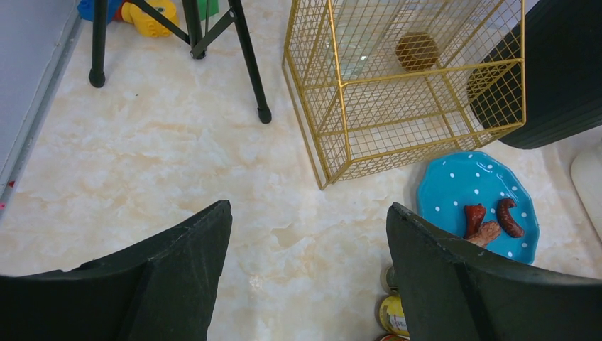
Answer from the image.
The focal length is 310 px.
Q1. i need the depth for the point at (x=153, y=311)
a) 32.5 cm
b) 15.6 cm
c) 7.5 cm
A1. c

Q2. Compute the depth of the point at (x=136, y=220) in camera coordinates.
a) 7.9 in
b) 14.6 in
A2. b

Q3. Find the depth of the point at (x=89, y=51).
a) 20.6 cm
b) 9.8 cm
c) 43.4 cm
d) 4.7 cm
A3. c

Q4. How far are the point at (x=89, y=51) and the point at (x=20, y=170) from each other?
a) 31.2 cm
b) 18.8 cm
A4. b

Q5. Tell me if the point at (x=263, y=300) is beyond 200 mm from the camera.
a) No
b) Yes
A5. b

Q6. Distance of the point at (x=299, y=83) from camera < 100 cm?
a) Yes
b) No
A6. a

